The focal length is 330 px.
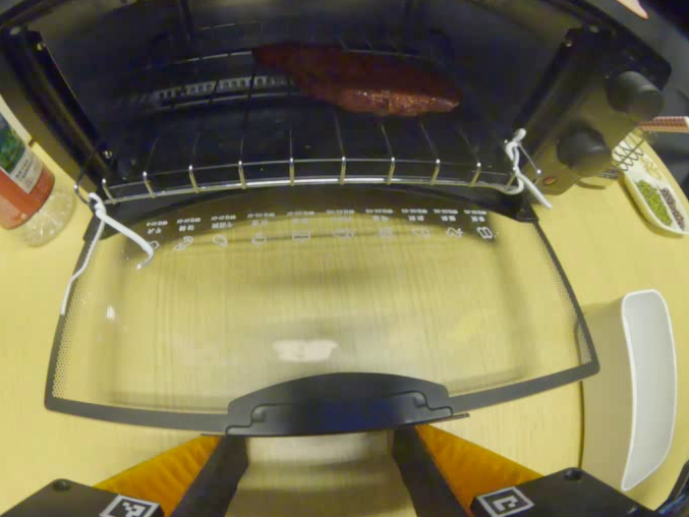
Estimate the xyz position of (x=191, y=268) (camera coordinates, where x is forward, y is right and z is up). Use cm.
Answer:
(17.1, -8.7, -0.5)

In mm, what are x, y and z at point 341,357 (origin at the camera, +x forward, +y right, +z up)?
(156, -1, -56)

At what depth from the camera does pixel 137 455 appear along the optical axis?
118mm

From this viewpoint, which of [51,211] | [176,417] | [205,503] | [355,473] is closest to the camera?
[205,503]

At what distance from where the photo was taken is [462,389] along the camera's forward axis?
0.15 metres

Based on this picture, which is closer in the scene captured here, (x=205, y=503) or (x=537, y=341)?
(x=205, y=503)

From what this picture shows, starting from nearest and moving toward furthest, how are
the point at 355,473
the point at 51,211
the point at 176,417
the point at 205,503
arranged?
the point at 205,503 → the point at 176,417 → the point at 355,473 → the point at 51,211

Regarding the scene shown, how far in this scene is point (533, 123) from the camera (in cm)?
14.2

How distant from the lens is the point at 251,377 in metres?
0.15

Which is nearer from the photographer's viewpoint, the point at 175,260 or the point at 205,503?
the point at 205,503

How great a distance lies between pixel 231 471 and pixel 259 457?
3.0 centimetres

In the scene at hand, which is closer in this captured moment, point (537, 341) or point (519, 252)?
point (537, 341)

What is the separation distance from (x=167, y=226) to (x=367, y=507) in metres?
0.22

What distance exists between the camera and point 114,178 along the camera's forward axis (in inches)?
6.08

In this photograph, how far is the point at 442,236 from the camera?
19.8 centimetres

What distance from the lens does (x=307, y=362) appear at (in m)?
0.15

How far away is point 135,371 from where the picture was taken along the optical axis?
0.449ft

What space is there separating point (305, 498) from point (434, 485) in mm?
82

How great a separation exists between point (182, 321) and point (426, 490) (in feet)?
0.48

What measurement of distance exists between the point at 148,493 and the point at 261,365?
0.09 meters

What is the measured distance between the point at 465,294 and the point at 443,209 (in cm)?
6.8

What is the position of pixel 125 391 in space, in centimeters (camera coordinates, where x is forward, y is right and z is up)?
(13.0, -11.5, -7.9)

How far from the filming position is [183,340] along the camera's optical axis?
0.15 metres
